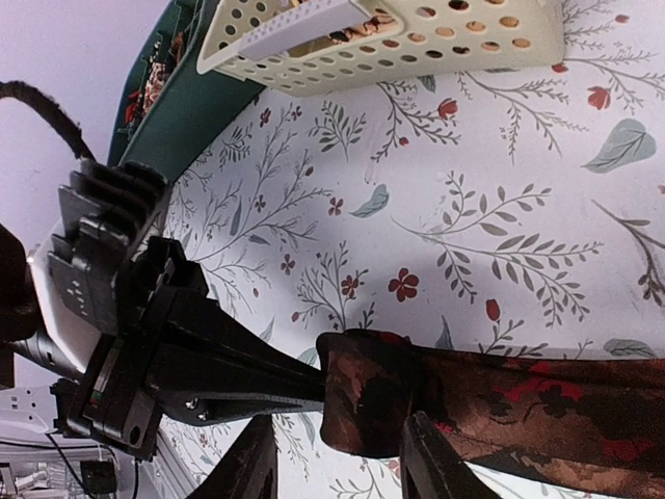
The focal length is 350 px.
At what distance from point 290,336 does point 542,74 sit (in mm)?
211

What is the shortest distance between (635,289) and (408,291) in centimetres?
10.5

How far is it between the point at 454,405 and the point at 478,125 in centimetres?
12.9

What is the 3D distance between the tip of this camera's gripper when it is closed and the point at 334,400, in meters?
0.033

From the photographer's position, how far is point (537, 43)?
0.113 meters

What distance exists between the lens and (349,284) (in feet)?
0.652

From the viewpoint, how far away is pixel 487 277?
5.69 inches

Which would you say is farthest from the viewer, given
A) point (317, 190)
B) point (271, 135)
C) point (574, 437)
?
point (271, 135)

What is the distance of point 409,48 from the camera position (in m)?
0.147

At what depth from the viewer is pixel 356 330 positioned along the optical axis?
0.191 metres

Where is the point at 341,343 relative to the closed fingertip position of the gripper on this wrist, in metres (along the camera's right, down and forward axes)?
(0.001, -0.015, 0.040)

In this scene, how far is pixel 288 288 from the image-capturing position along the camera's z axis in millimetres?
236

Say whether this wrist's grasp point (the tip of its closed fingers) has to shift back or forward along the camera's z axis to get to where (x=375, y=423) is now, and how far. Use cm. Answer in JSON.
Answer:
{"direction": "forward", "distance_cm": 2.5}

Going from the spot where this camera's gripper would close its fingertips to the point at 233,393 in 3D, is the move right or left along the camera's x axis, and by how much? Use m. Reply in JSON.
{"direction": "left", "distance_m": 0.041}

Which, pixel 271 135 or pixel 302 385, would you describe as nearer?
pixel 302 385

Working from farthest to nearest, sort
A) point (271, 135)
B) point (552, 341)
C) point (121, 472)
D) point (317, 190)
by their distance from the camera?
1. point (121, 472)
2. point (271, 135)
3. point (317, 190)
4. point (552, 341)

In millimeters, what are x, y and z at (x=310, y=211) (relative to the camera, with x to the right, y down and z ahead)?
(-16, -23, 231)

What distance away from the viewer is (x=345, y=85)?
21.3 centimetres

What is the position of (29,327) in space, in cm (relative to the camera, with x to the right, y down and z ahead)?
(-15.4, 4.1, 13.0)

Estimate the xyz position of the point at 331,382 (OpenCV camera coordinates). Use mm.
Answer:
(-1, 51, 129)

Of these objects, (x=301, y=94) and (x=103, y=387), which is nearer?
(x=103, y=387)

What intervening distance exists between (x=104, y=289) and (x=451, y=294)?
0.137 meters

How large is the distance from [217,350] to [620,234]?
168 millimetres

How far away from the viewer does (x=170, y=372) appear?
12.2 centimetres

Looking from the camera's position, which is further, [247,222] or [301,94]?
[247,222]

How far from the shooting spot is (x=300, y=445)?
21.0 cm

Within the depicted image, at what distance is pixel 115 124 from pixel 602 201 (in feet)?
1.882
